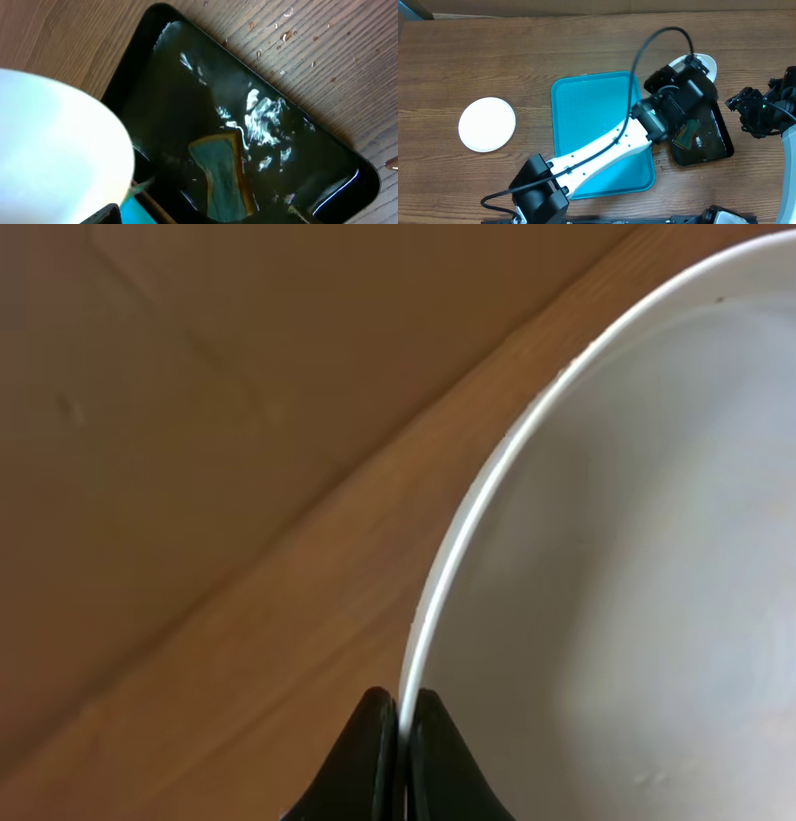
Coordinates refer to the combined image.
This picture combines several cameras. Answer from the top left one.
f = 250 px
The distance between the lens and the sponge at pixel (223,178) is 29 cm.
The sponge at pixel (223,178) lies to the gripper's right.
